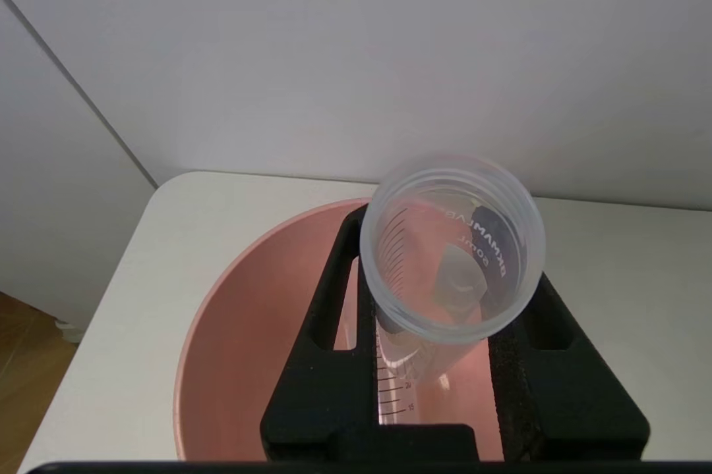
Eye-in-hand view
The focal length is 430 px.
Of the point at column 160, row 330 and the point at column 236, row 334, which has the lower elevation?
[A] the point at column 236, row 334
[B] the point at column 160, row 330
[B]
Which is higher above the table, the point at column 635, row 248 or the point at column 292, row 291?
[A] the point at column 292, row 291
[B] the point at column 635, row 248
[A]
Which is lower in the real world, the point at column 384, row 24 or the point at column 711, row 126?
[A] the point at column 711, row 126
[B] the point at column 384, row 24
[A]
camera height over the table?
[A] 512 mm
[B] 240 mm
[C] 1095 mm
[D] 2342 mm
[B]
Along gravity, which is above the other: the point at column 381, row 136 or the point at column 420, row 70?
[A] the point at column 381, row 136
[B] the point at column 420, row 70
[B]
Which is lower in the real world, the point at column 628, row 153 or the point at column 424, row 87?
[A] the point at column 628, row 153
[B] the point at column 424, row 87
[A]
